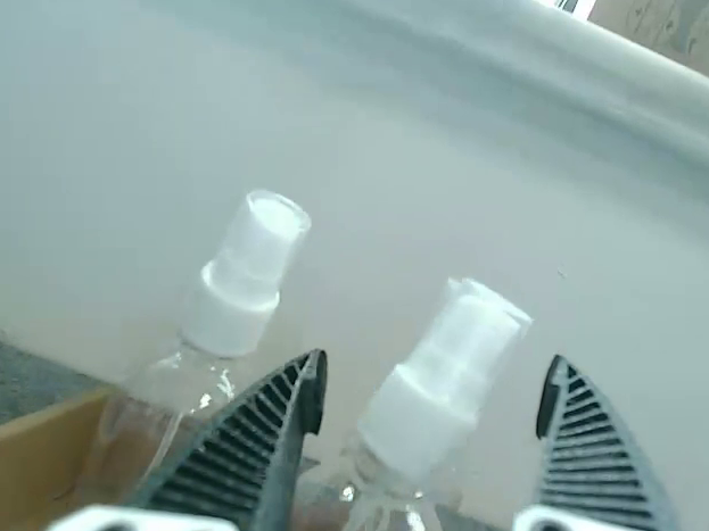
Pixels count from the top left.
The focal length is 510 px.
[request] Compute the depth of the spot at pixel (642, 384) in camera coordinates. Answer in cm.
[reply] 29.5 centimetres
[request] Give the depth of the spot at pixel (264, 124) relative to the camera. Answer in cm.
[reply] 27.8 centimetres
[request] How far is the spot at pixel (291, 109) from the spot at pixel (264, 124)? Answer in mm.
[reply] 17 millimetres
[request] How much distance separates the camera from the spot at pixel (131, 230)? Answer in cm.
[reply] 28.7 centimetres
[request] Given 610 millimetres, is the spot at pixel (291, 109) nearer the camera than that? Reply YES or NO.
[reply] YES
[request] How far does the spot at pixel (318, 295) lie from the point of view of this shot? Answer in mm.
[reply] 291 millimetres
